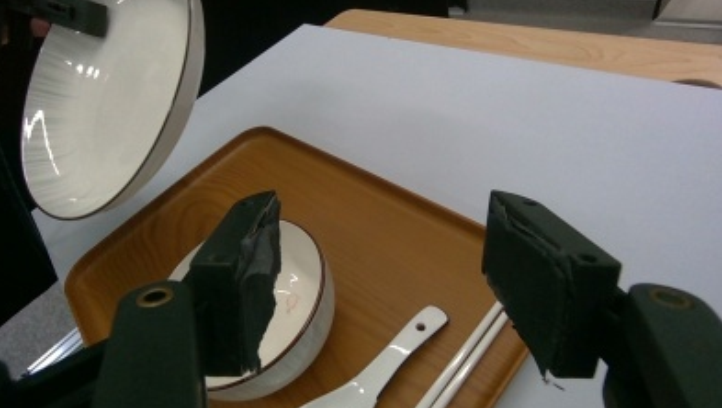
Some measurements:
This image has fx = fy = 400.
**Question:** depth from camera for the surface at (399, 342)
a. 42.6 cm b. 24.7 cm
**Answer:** b.

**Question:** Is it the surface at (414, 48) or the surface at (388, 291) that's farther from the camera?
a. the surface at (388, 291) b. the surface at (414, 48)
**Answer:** b.

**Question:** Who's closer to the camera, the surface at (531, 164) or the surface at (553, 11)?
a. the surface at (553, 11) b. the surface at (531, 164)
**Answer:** b.

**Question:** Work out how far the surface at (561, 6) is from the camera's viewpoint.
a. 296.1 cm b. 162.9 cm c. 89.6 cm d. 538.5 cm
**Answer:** b.

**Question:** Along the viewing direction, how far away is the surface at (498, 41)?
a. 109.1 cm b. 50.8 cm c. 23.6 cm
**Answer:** b.

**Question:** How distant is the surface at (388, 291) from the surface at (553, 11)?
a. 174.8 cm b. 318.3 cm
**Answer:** a.

